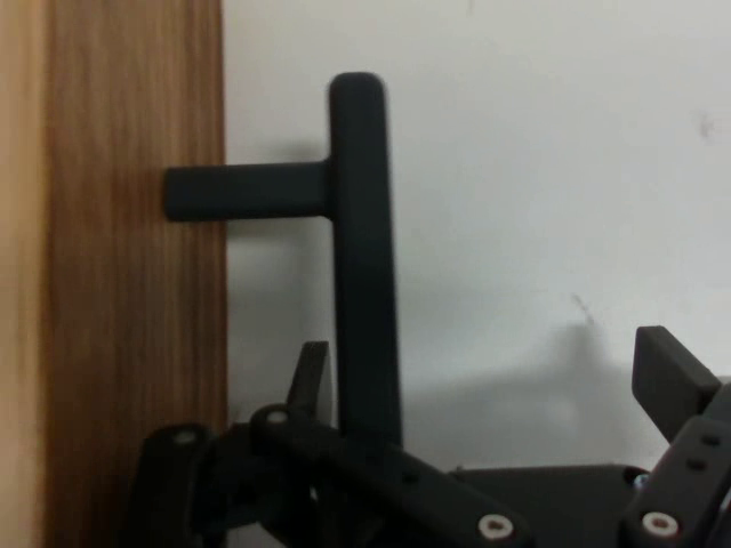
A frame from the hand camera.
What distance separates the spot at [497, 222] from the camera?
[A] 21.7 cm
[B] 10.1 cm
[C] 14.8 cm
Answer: [A] 21.7 cm
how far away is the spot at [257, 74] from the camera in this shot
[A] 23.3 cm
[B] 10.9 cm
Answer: [A] 23.3 cm
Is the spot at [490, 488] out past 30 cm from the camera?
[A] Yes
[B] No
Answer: [B] No
